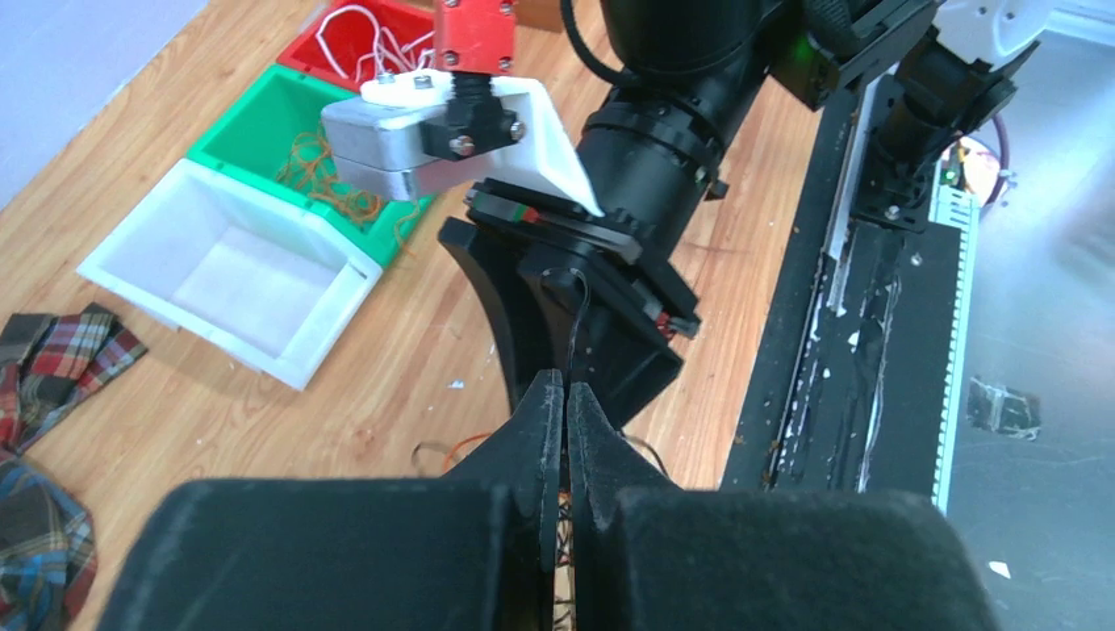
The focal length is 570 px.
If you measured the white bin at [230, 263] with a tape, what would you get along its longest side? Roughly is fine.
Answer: About 0.19 metres.
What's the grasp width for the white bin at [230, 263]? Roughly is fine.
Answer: About 0.12 metres.
